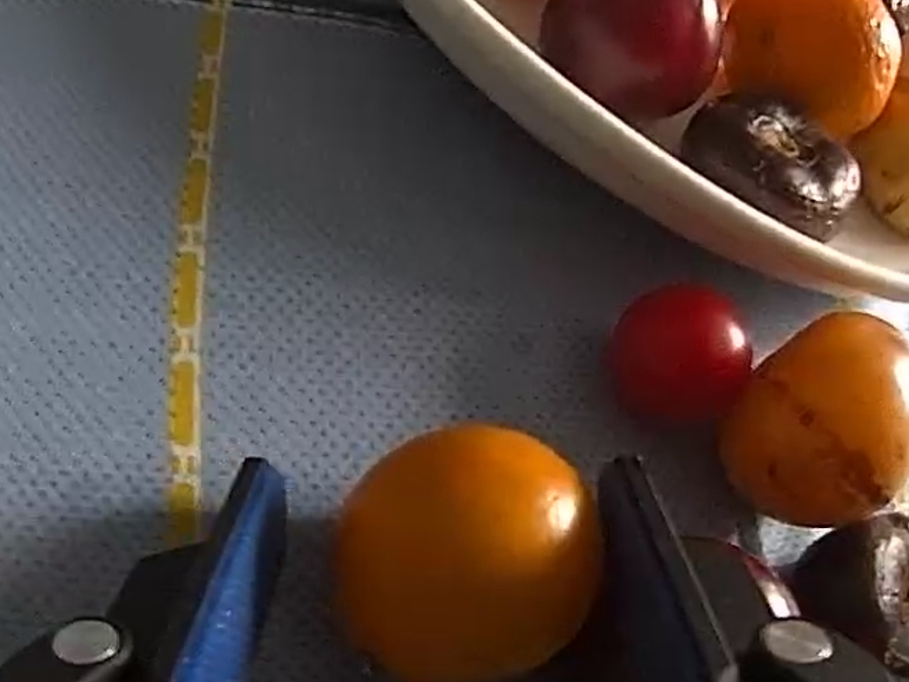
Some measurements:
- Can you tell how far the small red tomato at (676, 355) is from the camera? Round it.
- 15cm
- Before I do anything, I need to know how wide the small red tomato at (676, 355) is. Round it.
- 3cm
